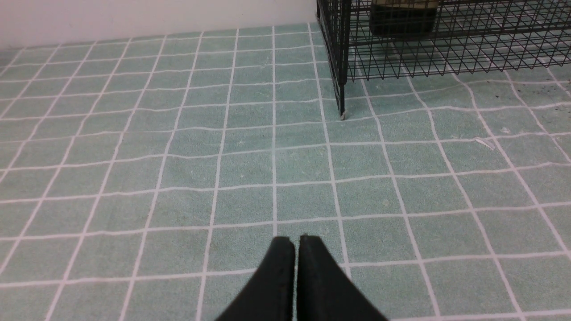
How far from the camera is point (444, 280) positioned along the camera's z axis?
0.26m

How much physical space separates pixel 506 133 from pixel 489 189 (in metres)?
0.08

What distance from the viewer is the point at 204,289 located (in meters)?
0.26

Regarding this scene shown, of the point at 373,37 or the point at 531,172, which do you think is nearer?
the point at 531,172

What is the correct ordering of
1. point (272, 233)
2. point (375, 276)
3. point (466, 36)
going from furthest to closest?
point (466, 36)
point (272, 233)
point (375, 276)

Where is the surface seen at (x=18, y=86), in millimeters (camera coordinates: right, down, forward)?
(-310, -91, 466)

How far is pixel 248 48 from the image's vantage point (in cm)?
51.2

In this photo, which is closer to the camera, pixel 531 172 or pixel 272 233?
pixel 272 233

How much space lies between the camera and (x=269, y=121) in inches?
15.51

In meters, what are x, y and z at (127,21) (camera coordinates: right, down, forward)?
(-0.214, -0.193, 0.542)

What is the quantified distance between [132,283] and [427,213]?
21.2 centimetres

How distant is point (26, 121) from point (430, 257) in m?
0.40

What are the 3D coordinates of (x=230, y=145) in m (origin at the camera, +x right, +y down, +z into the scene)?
(-0.053, -0.019, 0.370)

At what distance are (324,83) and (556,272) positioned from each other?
0.905 feet

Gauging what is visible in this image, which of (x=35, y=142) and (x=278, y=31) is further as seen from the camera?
(x=278, y=31)

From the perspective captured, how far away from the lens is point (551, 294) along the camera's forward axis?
0.814ft

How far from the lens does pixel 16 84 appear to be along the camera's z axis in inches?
18.60

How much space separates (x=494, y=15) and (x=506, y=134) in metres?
0.24

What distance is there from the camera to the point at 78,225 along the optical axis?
0.998 ft

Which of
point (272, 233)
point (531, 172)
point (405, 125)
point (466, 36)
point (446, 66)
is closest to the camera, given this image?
point (272, 233)

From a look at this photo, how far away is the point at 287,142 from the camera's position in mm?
369

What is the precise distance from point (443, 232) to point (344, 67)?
168 millimetres

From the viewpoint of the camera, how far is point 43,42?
0.55m
